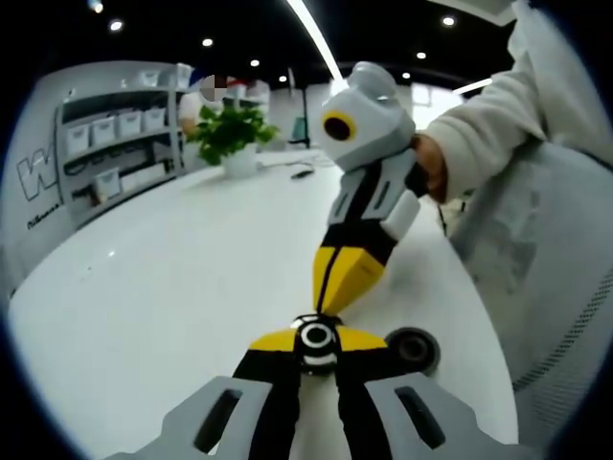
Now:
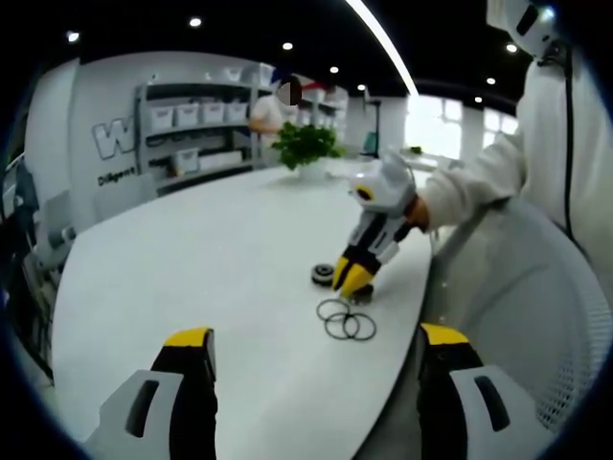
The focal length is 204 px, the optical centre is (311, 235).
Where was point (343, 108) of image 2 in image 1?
[265, 102]
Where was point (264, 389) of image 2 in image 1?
out of view
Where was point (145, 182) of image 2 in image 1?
[62, 214]
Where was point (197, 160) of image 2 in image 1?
[119, 181]
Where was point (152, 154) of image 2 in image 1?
[74, 184]
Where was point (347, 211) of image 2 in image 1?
[298, 199]
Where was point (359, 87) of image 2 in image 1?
[281, 79]
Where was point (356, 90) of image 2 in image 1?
[278, 82]
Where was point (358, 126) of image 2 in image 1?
[283, 116]
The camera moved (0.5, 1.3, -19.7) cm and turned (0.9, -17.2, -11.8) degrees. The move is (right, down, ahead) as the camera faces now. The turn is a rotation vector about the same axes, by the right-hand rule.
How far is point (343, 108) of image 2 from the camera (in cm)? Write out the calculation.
In image 1: (265, 102)
Lens distortion: too large to triangulate
Depth by eye ≈ 408.8 cm
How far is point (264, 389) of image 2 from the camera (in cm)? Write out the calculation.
In image 1: out of view, so can't triangulate
Depth by eye ≈ 15.8 cm
